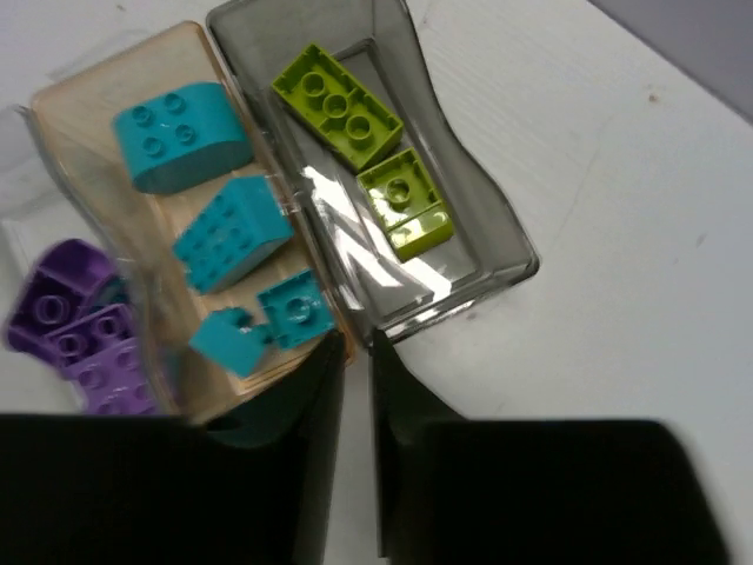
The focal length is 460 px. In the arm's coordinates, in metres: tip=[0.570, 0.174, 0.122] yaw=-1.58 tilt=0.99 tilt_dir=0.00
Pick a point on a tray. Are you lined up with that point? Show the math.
Tray: at (398, 297)
Spot straight below the gripper: (361, 339)
Offset right in the picture: about 0.017 m
Offset up in the picture: about 0.023 m
Picture right, in the arm's axes = (cos(yaw), sin(yaw)) = (cos(-1.58), sin(-1.58)) = (-0.009, -1.000)
Picture up, in the arm's axes = (-sin(yaw), cos(yaw)) = (1.000, -0.009)
Move = offset right * picture right + offset up * picture up = 0.017 * (-0.009, -1.000) + 0.023 * (1.000, -0.009) = (0.023, -0.017) m
New position = tip + move = (0.570, 0.174) + (0.023, -0.017) = (0.593, 0.157) m
Length of the move = sqrt(0.023^2 + (-0.017)^2) = 0.029 m
Lined up (within 0.02 m)? 0.029 >= 0.02, so no
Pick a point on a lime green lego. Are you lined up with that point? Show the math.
Lime green lego: at (322, 93)
Spot straight below the gripper: (361, 339)
Offset right in the picture: about -0.023 m
Offset up in the picture: about 0.123 m
Picture right, in the arm's axes = (cos(yaw), sin(yaw)) = (cos(-1.58), sin(-1.58)) = (-0.009, -1.000)
Picture up, in the arm's axes = (-sin(yaw), cos(yaw)) = (1.000, -0.009)
Move = offset right * picture right + offset up * picture up = -0.023 * (-0.009, -1.000) + 0.123 * (1.000, -0.009) = (0.123, 0.022) m
New position = tip + move = (0.570, 0.174) + (0.123, 0.022) = (0.693, 0.196) m
Length of the move = sqrt(0.123^2 + 0.022^2) = 0.125 m
Lined up (within 0.02 m)? 0.125 >= 0.02, so no
